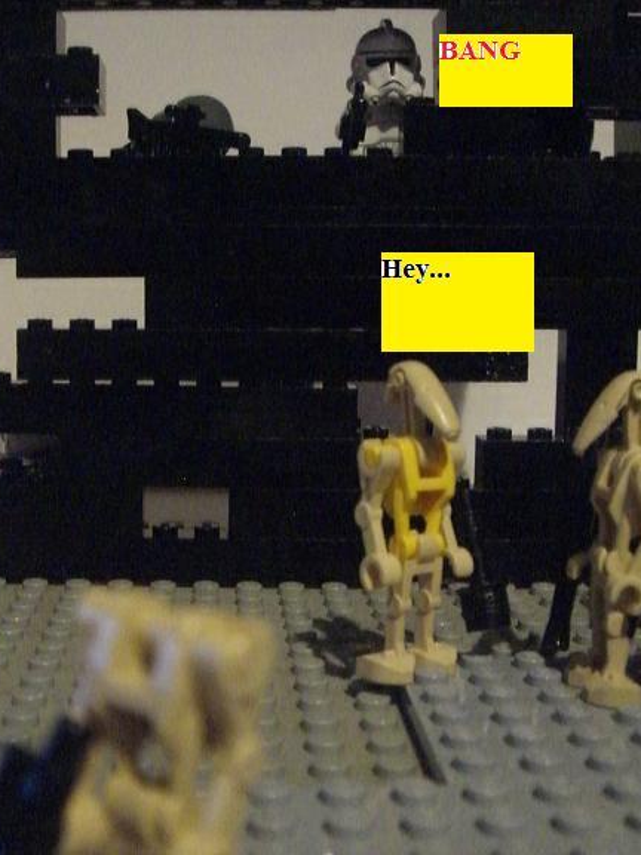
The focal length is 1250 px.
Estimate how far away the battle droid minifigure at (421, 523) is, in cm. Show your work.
Edges: (405, 360), (409, 683)
Physical span ~ 4.7 cm
Span in the image = sqrt((409 - 405)**2 + (683 - 360)**2) = 323 px
Distance = focal length * physical span / span in the image = 1250 * 4.7 / 323 = 18.2 cm
